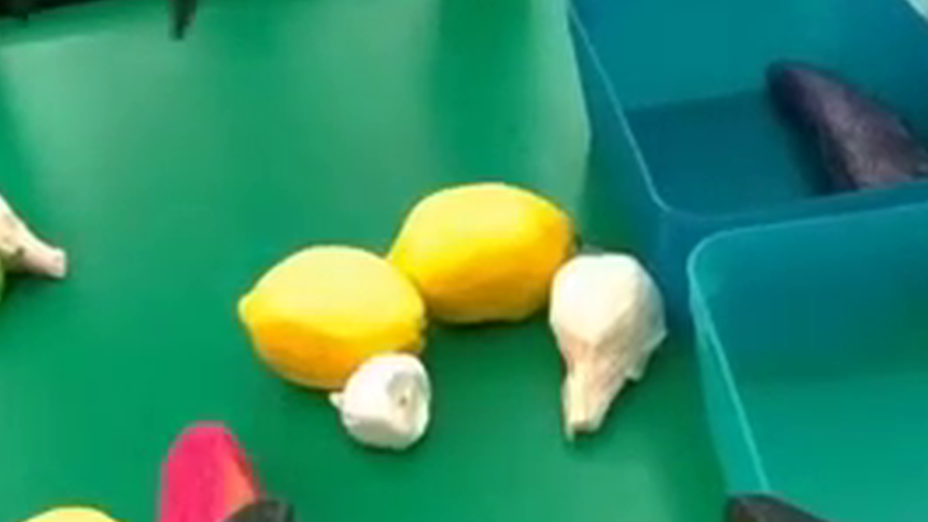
A puck slides from the eggplant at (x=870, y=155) horizontally toward the left border of the image. Will it go over the image's central vertical line?
yes

Suppose a robot must pull the eggplant, not push it, so it ends up further off-centre in the image. Which side of the eggplant should the gripper hold, left or right?
right

Rejecting the object shown lower in the frame, which of the lemon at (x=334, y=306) or the eggplant would be chosen?
the eggplant

